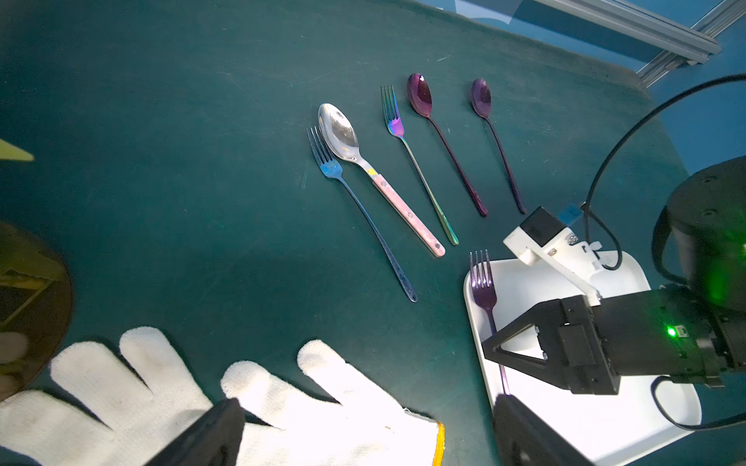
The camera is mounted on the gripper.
1. For someone facing the lens head-on, which arm, left or right, could reach the white tray at pixel x=525, y=290 without crossing their body?
[a] right
[b] left
b
2. Sweeping your gaze from the left side of the picture, which of the pink-handled spoon at pixel x=342, y=132 or the purple fork at pixel x=482, y=290 would you notice later?
[a] the purple fork
[b] the pink-handled spoon
a
3. With x counting up from the image's left edge, would assigning the white glove at pixel x=121, y=384's x to the purple fork at pixel x=482, y=290 by mistake give an x that is too small or too large?
[a] too small
[b] too large
a
4. Raising the minimum range of a depth filter until one of the white glove at pixel x=121, y=384 or the rainbow fork at pixel x=398, y=129 is dropped, which goes first?
[a] the rainbow fork
[b] the white glove
b
5. If the gripper swept sideways toward the white glove at pixel x=121, y=384, which of its sides, right or left, would the gripper reach first, as seen from the camera?
[a] left
[b] right
b
